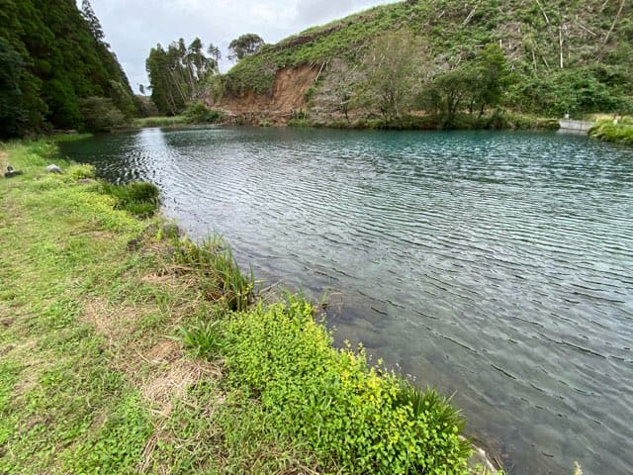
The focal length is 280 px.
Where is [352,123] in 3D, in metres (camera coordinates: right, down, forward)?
(5.45, -17.25, 42.84)

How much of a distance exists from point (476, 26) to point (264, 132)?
38157 mm

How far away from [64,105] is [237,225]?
48.9 m

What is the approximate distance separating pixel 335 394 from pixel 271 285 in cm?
377

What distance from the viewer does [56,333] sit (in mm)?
4121

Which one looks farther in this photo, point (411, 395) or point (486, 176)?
point (486, 176)

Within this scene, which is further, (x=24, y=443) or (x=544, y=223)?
(x=544, y=223)

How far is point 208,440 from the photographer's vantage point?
9.15ft

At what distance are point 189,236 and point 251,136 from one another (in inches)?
1358

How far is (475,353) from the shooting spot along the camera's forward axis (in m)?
4.61

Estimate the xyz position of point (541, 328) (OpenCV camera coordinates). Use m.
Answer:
(4.02, 1.62, 5.07)

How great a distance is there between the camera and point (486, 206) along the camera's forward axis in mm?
10680

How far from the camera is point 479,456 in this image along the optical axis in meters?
2.90

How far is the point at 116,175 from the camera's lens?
18.4 m

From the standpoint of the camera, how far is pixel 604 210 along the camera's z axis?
32.7 ft

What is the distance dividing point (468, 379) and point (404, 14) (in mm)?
68895

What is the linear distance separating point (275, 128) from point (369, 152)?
33.4 m

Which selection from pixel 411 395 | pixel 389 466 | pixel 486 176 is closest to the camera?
pixel 389 466

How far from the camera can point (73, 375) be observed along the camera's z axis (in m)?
3.44

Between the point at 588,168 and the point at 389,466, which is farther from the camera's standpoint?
the point at 588,168

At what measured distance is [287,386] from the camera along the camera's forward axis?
3.29 metres

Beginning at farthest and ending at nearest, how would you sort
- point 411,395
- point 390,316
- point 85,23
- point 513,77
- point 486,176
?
point 85,23, point 513,77, point 486,176, point 390,316, point 411,395

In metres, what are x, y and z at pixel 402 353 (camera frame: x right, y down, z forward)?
(1.40, 1.91, 4.65)
